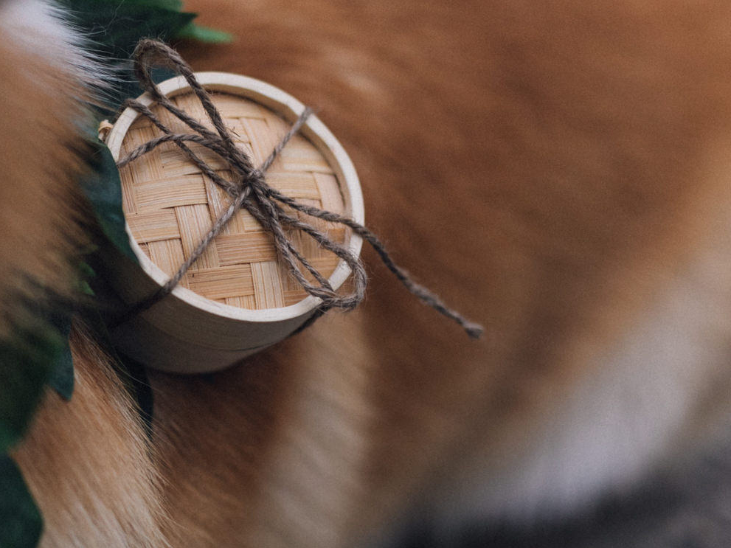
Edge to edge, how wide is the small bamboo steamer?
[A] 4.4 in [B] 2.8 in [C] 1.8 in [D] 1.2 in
B
